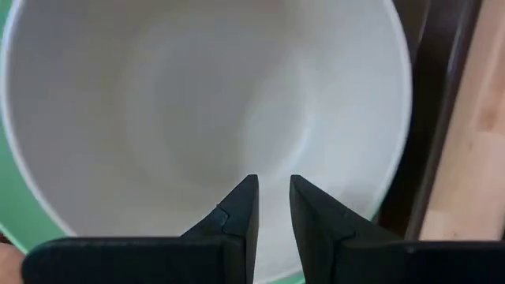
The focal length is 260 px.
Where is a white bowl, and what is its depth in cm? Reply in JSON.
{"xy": [172, 95], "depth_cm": 16.5}
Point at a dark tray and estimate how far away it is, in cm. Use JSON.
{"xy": [439, 20], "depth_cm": 17.6}
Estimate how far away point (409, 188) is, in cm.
18.7
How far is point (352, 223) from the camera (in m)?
0.07
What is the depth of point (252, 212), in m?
0.07
